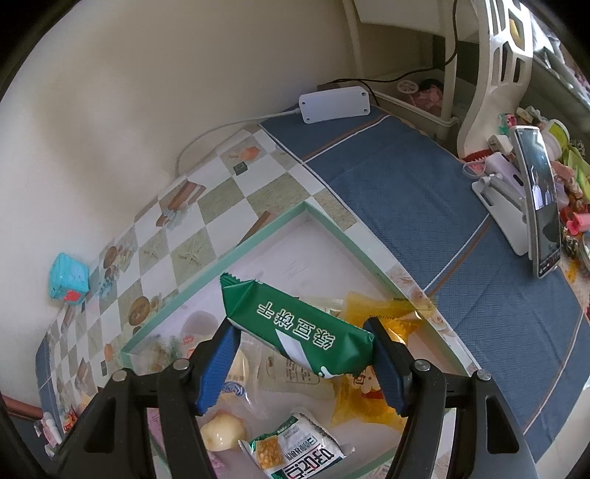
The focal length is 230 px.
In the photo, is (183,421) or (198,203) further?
(198,203)

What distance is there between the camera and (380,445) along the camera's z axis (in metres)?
0.135

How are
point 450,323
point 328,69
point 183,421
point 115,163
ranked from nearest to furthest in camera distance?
point 183,421 < point 450,323 < point 115,163 < point 328,69

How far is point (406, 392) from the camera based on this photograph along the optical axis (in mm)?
62

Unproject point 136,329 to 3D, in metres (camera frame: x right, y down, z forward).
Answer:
(-0.224, 0.096, 0.243)

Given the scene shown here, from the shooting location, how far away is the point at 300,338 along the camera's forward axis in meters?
0.095

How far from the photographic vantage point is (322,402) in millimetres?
164

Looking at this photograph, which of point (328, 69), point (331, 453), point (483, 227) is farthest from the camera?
point (328, 69)

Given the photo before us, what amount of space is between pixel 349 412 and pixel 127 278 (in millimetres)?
357

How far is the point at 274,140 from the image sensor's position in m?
0.330

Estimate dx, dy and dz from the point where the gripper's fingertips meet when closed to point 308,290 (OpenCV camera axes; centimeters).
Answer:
(0.7, -0.8, 8.3)

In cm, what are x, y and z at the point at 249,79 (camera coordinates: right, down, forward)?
(-8.7, -31.4, 29.5)

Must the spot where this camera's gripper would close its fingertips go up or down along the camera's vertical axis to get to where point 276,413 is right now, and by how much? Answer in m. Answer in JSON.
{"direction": "down", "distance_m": 0.100}

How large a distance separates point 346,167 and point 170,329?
0.296 meters

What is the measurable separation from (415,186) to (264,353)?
0.246 metres

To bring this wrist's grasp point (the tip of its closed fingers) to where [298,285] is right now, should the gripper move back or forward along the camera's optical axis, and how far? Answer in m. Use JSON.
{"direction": "forward", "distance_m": 0.088}

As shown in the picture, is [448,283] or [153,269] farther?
[153,269]

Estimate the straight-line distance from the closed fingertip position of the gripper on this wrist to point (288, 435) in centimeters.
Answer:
9.7

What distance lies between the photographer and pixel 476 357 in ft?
0.478

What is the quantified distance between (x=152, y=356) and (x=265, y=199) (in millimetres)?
230

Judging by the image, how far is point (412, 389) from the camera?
63 mm

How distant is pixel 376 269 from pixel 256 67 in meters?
0.383

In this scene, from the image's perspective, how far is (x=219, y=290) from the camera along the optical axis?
0.234 m

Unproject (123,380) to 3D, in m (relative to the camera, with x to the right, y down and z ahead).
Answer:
(-0.065, 0.044, 0.056)

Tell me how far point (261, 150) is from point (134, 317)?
12.45 inches

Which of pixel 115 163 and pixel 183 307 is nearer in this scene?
pixel 183 307

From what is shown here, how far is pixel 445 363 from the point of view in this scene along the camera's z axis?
5.75 inches
